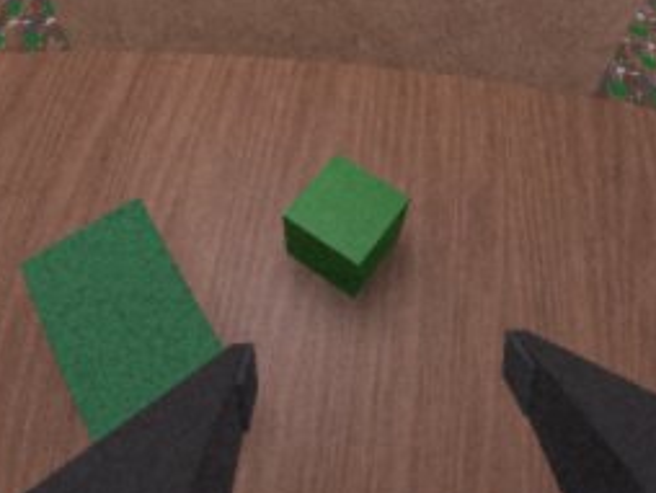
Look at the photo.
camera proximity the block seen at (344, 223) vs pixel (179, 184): the block seen at (344, 223)
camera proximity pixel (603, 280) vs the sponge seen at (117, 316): the sponge seen at (117, 316)
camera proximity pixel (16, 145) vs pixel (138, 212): pixel (138, 212)
